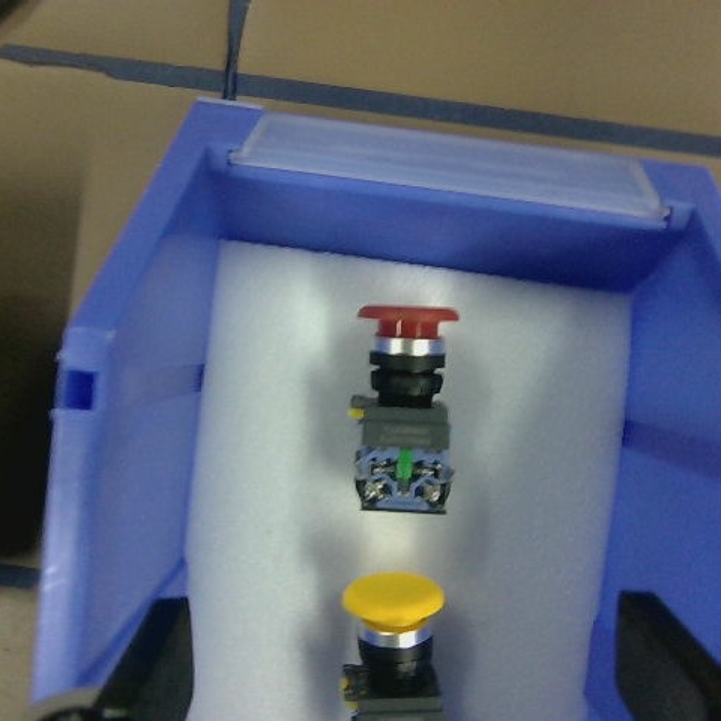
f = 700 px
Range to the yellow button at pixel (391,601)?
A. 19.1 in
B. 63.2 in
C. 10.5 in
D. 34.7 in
C. 10.5 in

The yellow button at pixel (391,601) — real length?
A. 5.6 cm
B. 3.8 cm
B. 3.8 cm

